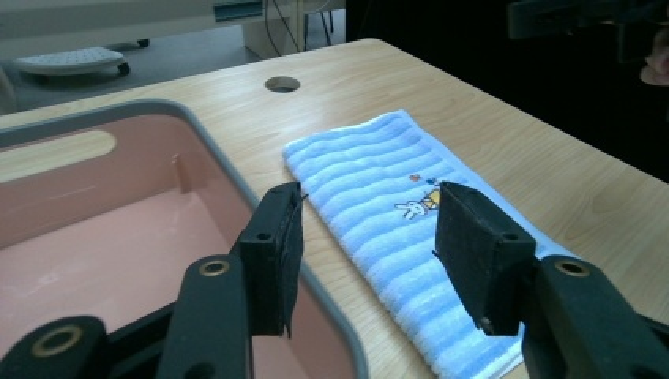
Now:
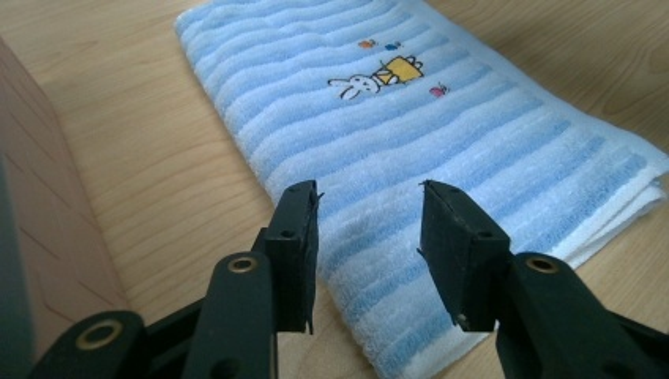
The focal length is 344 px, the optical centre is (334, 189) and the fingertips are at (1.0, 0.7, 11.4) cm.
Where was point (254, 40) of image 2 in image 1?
[343, 170]
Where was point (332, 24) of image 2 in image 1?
[389, 160]
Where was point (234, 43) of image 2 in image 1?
[330, 171]
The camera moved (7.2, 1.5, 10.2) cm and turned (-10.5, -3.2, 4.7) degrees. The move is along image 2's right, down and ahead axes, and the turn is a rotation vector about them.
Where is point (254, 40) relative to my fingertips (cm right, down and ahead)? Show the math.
Match in image 1: (343, 170)
Lens distortion: small
Corrected for the turn = (343, 170) rotated by (10.5, 3.2, -4.7) degrees = (359, 104)
Shift in x = 359 − 254 = 105 px
Pixels from centre = 359 − 334 = 25 px
Depth = (focal length × move right − pixels from centre × move ahead) ÷ shift = (344 × 7.2 − 25 × 10.2) ÷ 105 = (2476.8 − 255) ÷ 105 = 2221.8 ÷ 105 = 21.2 cm
Right of the camera = (x − centre x) × depth ÷ focal length = (254 − 334) × 21.2 ÷ 344 = -4.9 cm
Down from the camera = (y − centre y) × depth ÷ focal length = (40 − 189) × 21.2 ÷ 344 = -9.2 cm
From the fingertips = (right, down, depth) − fingertips = (-4.9, -9.2, 21.2) − (1.0, 0.7, 11.4) = (-5.9, -9.9, 9.8) cm
Between the fingers? no
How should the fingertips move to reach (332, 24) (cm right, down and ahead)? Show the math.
Match in image 1: (389, 160)
Lens distortion: small
Corrected for the turn = (389, 160) rotated by (10.5, 3.2, -4.7) degrees = (406, 89)
Shift in x = 406 − 332 = 74 px
Pixels from centre = 406 − 334 = 72 px
Depth = (focal length × move right − pixels from centre × move ahead) ÷ shift = (344 × 7.2 − 72 × 10.2) ÷ 74 = (2476.8 − 734.4) ÷ 74 = 1742.4 ÷ 74 = 23.5 cm
Right of the camera = (x − centre x) × depth ÷ focal length = (332 − 334) × 23.5 ÷ 344 = -0.1 cm
Down from the camera = (y − centre y) × depth ÷ focal length = (24 − 189) × 23.5 ÷ 344 = -11.3 cm
From the fingertips = (right, down, depth) − fingertips = (-0.1, -11.3, 23.5) − (1.0, 0.7, 11.4) = (-1.1, -12.0, 12.1) cm
Between the fingers? no
